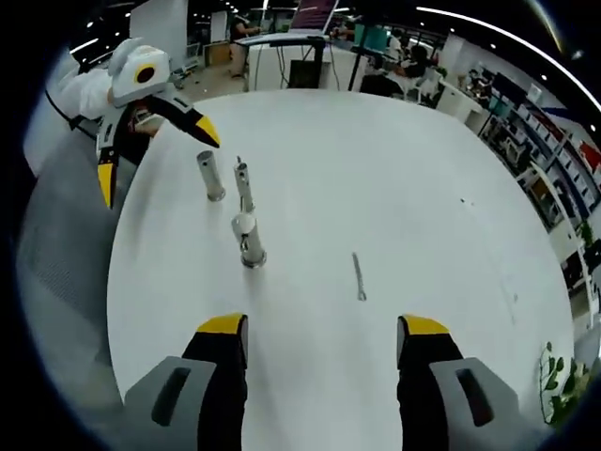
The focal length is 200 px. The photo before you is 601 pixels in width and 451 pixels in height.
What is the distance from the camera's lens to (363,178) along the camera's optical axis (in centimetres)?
28.5

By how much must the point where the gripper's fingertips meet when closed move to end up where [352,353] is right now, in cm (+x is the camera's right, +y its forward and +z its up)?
(3.3, 3.3, -5.2)

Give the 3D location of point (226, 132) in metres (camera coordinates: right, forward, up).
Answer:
(-0.160, 0.319, 0.185)

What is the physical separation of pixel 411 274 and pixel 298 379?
16.6 cm

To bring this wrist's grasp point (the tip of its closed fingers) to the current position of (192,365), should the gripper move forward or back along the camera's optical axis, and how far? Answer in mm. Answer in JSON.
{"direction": "back", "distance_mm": 72}

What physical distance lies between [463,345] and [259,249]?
26.6cm

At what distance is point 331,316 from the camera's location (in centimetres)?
17.7

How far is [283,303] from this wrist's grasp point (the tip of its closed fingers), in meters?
0.062

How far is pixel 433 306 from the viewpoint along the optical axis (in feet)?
0.624

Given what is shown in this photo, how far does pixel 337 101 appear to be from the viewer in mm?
450

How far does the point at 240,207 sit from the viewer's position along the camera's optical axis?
0.225 metres

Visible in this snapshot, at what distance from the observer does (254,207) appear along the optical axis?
22.9 centimetres

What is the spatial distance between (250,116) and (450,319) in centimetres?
48.8

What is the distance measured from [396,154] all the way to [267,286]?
1.070 ft

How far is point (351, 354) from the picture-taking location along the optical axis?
6.22 inches

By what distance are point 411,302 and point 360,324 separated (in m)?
0.067

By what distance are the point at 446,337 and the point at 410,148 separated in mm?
401

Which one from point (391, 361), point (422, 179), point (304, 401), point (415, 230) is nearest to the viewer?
point (304, 401)

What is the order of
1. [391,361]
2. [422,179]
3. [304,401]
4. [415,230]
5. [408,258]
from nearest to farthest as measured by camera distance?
[304,401] < [391,361] < [408,258] < [415,230] < [422,179]

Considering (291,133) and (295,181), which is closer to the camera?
(295,181)

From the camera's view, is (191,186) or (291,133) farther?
(291,133)

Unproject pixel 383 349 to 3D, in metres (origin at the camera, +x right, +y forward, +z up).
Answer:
(0.070, 0.162, -0.116)

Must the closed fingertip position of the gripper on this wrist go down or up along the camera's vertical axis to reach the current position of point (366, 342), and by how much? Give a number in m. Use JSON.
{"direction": "down", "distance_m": 0.045}

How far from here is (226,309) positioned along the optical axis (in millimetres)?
166

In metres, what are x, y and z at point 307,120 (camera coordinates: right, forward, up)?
(-0.010, 0.366, 0.225)

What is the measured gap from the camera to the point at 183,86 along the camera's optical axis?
2.405 meters
